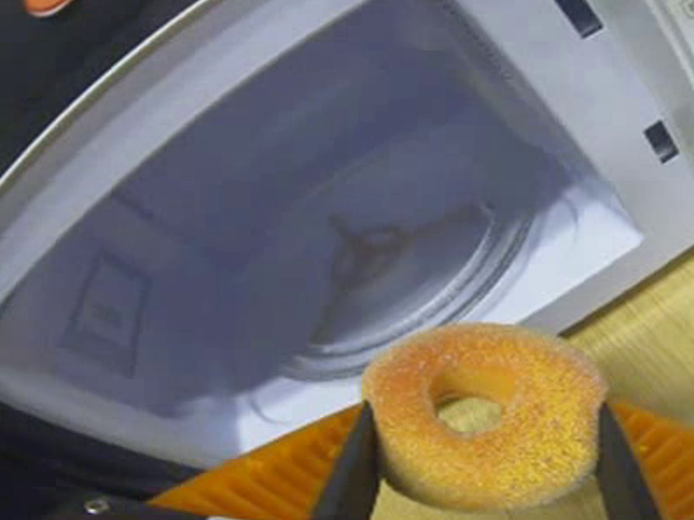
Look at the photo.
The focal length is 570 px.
pixel column 590, row 214 vs pixel column 552, row 407 closest: pixel column 552, row 407
viewer distance to pixel column 654, row 39: 142 millimetres
pixel column 618, row 298 vs pixel column 498, row 381 closest: pixel column 498, row 381
pixel column 656, row 101 observed depth: 174 millimetres
sensor-to-pixel column 336, row 348 distance: 325 millimetres
